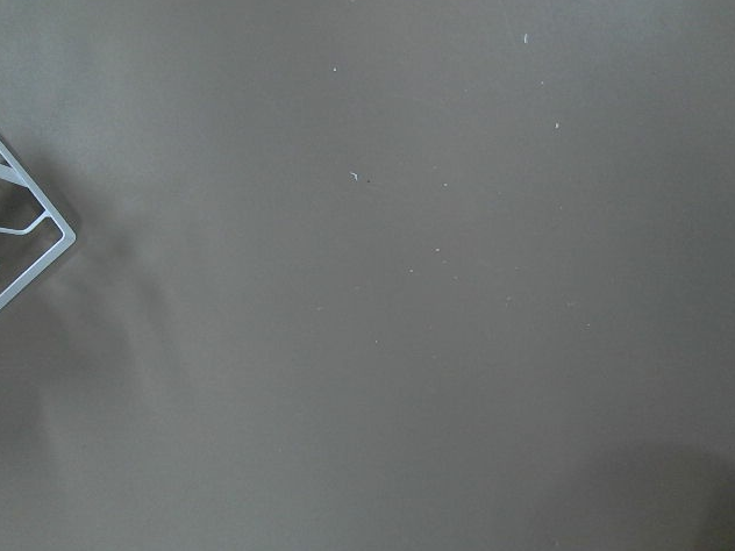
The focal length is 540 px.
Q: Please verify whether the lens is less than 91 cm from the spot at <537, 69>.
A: yes
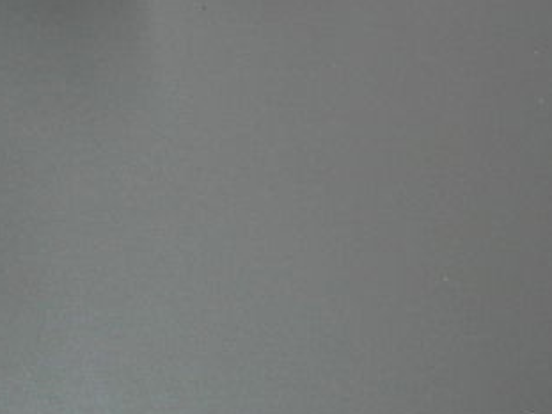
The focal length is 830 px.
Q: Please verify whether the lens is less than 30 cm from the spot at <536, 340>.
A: no
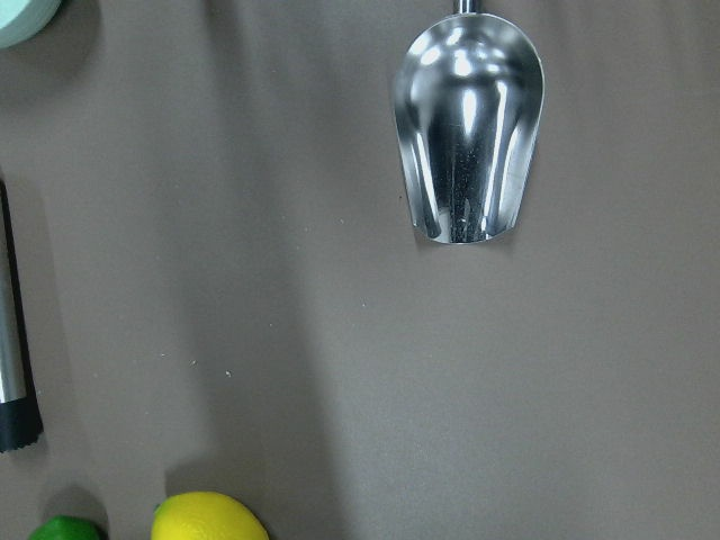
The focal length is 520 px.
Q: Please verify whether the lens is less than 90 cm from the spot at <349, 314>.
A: yes
